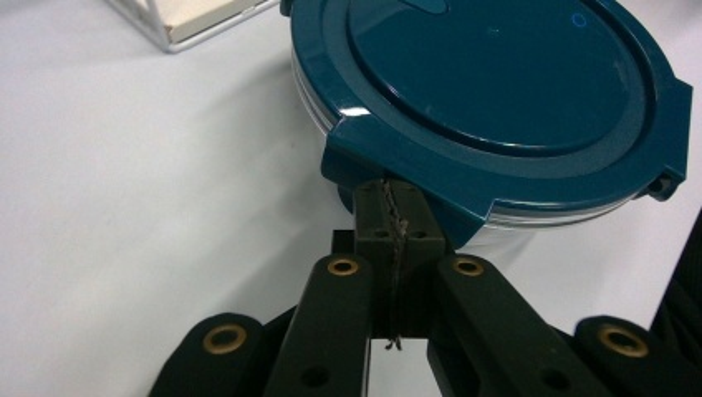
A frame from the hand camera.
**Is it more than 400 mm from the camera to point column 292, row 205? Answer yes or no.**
no

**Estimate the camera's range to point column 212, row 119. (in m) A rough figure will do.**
The camera is 0.18 m from point column 212, row 119.

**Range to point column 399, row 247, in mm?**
Roughly 73 mm from the viewpoint.

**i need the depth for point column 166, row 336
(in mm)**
Maybe 134 mm.

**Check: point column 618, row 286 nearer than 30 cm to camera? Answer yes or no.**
yes

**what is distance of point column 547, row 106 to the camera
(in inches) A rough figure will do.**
Looks like 4 in.

